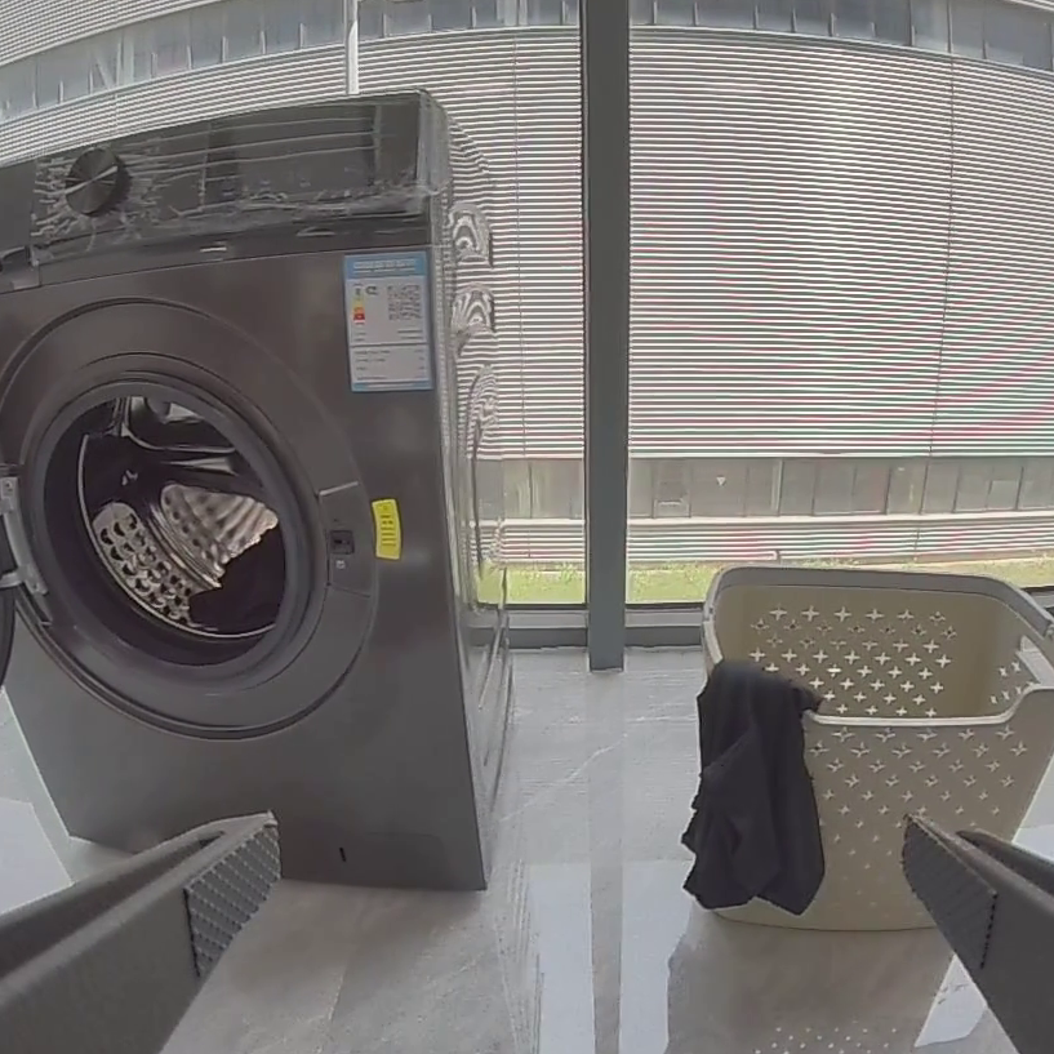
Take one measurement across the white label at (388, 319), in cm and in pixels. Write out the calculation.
Real size ≈ 10.8 cm
Opposite edges: (386, 254), (391, 390)
Size in pixels = √((391 - 386)² + (390 - 254)²) = 136 px
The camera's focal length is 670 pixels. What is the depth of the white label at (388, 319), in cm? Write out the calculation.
Distance = focal length · real size / size in pixels = 670 · 10.8 / 136 = 53.2 cm
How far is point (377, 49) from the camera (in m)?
1.002
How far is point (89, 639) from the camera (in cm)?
62.3
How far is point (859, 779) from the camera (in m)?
0.571
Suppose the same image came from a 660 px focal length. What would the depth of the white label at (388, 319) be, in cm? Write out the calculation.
Distance = focal length · real size / size in pixels = 660 · 10.8 / 136 = 52.4 cm
